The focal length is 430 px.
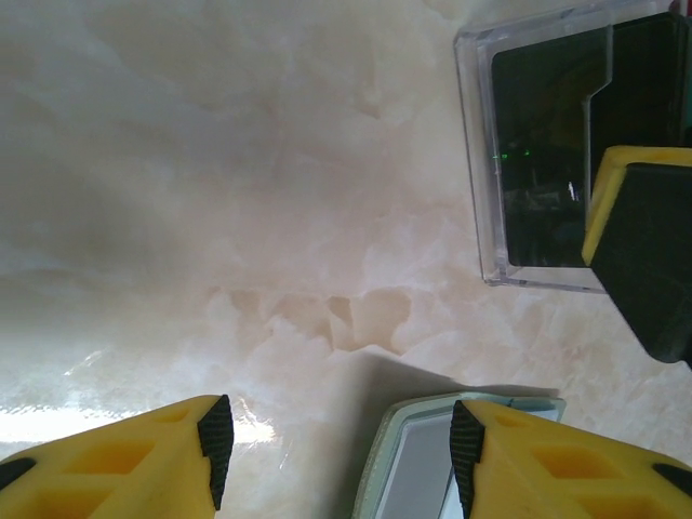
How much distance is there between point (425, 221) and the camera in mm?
169

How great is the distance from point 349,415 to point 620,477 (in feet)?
0.395

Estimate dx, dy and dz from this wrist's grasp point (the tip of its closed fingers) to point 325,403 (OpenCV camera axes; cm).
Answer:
(-0.6, 2.0, 6.9)

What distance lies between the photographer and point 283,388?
0.151m

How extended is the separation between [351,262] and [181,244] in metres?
0.060

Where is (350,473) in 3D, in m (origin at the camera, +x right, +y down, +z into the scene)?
(0.005, 0.089, 0.179)

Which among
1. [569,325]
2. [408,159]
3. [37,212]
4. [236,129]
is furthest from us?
[569,325]

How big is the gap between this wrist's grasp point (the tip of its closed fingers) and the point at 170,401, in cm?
6.5

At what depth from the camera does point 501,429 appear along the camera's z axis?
7.4 cm

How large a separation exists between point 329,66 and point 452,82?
54 millimetres

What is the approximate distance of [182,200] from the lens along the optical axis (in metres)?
0.119

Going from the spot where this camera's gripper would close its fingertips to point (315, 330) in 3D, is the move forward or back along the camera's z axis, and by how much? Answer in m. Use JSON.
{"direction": "forward", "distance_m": 0.059}

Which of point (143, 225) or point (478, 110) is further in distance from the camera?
point (478, 110)

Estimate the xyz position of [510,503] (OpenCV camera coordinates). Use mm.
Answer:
(26, 37, 64)

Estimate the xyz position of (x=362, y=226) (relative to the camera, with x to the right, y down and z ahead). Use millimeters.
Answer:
(9, -13, 154)

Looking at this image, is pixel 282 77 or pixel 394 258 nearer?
pixel 282 77

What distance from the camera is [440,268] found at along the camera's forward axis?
179 millimetres

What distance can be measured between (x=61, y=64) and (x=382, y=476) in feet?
0.553

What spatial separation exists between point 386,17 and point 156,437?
138 mm

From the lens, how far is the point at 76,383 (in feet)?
0.379

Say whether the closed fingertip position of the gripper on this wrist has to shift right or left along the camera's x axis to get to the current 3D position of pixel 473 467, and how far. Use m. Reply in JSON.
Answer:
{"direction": "right", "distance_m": 0.025}

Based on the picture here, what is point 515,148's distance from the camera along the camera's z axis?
17.2cm

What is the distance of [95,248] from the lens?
0.111m

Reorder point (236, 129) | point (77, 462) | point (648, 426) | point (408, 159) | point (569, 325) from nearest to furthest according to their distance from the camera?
point (77, 462), point (236, 129), point (408, 159), point (569, 325), point (648, 426)

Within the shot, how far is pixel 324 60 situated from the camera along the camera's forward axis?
0.434 ft

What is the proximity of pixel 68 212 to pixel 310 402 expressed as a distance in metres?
0.102
